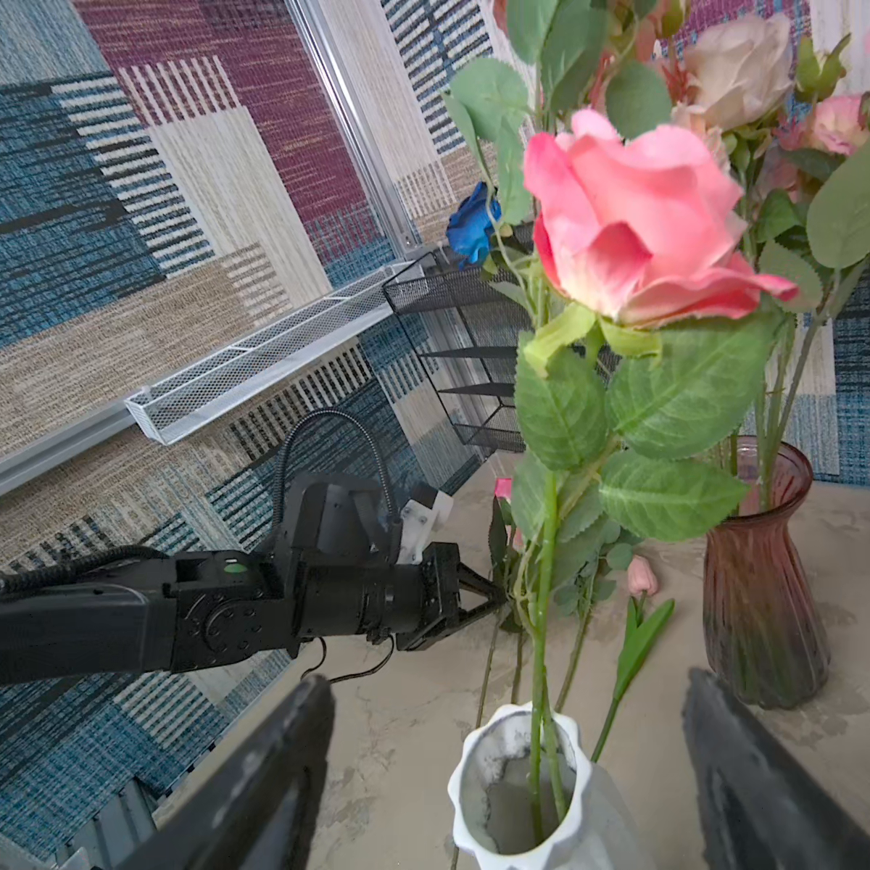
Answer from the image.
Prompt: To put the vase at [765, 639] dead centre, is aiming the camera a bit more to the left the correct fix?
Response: no

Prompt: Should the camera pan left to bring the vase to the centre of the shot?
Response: no

